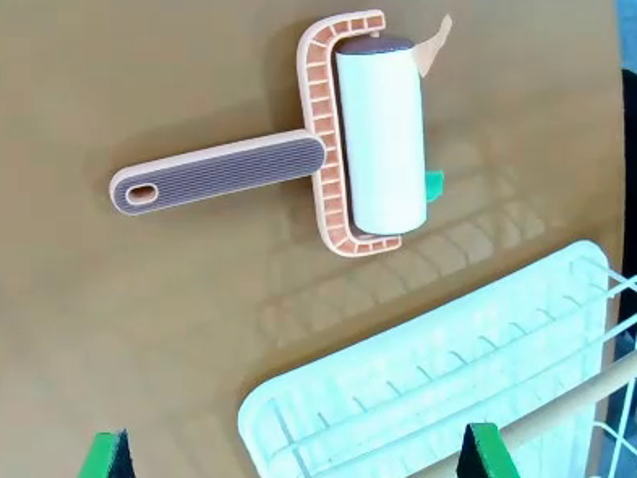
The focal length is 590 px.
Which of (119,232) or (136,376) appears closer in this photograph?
(119,232)

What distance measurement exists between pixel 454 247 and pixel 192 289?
17.9 centimetres

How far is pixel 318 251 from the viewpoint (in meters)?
0.361

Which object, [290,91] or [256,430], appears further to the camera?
[256,430]

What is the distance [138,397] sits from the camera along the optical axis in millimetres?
356

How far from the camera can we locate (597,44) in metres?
0.376

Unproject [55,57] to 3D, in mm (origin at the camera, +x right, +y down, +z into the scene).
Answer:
(-129, -92, 264)

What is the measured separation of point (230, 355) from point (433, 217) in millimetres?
159

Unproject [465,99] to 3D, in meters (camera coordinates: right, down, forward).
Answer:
(0.093, -0.088, 0.356)

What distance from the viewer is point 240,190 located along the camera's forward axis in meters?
0.328

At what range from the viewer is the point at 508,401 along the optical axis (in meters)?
0.473

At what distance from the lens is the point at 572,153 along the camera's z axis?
1.328 feet

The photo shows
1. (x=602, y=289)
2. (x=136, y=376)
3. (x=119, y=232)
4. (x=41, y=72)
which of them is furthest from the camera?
(x=602, y=289)

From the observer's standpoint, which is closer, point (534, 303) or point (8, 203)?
point (8, 203)

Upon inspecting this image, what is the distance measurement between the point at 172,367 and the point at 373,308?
13.8 centimetres

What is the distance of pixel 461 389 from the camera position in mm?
446

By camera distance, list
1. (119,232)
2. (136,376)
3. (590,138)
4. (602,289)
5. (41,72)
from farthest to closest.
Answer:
(602,289) → (590,138) → (136,376) → (119,232) → (41,72)

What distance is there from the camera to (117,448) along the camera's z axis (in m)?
0.122

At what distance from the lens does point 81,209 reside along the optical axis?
0.979 feet

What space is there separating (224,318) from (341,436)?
0.140 m

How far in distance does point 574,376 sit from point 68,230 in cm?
44.1

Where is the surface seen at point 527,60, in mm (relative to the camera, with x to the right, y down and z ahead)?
(138, -118, 361)

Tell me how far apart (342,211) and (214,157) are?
0.259 ft
